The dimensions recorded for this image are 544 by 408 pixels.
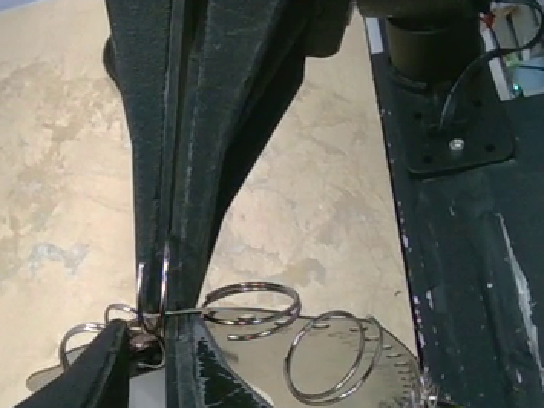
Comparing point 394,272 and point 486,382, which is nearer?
point 486,382

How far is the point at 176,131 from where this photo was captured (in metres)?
0.130

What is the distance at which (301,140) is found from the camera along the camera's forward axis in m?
0.519

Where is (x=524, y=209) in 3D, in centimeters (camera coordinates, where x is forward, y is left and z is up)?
(43.6, -15.7, -0.4)

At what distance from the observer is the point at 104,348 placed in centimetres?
11.7

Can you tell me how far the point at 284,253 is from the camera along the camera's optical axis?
1.530 feet

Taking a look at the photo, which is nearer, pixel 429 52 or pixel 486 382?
pixel 486 382

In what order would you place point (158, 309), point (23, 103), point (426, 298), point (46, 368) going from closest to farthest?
point (158, 309) → point (426, 298) → point (46, 368) → point (23, 103)

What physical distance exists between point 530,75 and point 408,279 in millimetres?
176

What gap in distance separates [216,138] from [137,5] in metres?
0.029

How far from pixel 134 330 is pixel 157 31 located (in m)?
0.062

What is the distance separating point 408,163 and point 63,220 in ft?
0.910

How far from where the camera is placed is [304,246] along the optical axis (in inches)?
18.35

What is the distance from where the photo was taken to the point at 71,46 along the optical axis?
66.2 cm

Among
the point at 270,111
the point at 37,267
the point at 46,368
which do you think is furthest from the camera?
the point at 37,267

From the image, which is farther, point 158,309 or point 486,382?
point 486,382

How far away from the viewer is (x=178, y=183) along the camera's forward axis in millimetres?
133

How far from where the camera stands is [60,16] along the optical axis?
0.697 meters

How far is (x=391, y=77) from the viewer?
1.680 feet

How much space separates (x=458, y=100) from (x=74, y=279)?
312mm

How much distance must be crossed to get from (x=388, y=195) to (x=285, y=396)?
15.8cm

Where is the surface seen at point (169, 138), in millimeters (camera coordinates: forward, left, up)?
(130, 21, 13)

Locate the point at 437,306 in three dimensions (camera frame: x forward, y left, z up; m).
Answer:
(0.417, -0.100, -0.063)
